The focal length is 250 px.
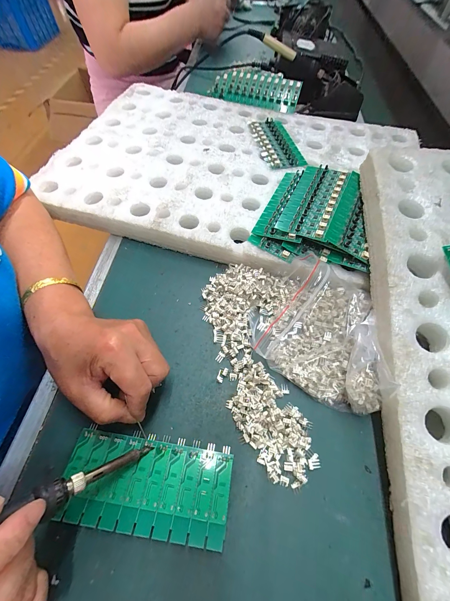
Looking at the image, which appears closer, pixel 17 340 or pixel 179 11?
pixel 17 340

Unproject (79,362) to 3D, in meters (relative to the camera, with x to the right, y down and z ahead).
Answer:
(-0.116, 0.049, 0.198)

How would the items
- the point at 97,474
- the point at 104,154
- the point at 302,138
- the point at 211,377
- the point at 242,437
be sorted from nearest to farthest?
1. the point at 97,474
2. the point at 242,437
3. the point at 211,377
4. the point at 104,154
5. the point at 302,138

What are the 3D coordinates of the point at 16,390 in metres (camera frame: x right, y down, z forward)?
(-0.209, 0.090, 0.250)

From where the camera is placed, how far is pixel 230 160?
40.3cm

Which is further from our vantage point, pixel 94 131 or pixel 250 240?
pixel 94 131

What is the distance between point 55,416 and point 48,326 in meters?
0.09

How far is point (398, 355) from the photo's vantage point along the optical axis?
0.22 meters

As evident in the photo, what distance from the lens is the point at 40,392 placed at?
0.808 ft

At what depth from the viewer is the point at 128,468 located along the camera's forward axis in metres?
0.21

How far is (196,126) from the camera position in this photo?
445 millimetres

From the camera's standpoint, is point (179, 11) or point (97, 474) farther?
point (179, 11)

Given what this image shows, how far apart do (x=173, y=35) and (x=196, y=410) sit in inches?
46.57

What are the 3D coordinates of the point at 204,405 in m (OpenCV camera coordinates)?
(-0.021, 0.105, 0.249)

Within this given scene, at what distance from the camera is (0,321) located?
218 mm

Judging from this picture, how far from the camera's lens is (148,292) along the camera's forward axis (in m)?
0.31

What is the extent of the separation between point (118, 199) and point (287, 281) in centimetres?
25.6

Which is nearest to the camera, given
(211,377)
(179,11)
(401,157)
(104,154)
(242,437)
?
(242,437)

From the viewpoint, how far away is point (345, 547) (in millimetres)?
200

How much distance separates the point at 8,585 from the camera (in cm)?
13.1

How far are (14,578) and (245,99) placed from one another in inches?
26.52

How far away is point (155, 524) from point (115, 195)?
0.37m
